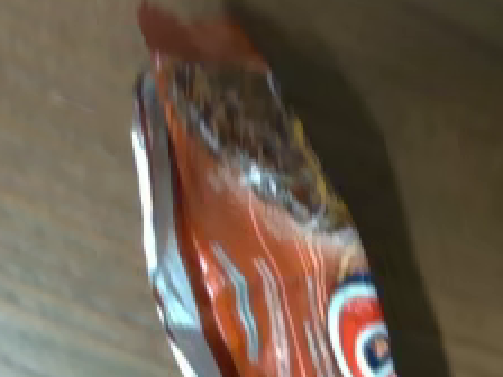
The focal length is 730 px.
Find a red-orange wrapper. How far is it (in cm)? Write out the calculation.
Location: (268, 301)
Edges: (172, 346), (372, 285)
Apparent span = sqrt((372 - 172)**2 + (346 - 285)**2) = 209 px
Actual span ~ 5.2 cm
Distance = focal length * actual span / apparent span = 730 * 5.2 / 209 = 18.2 cm
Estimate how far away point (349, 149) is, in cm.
19.8
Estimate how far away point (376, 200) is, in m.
0.199
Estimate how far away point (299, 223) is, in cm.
16.4
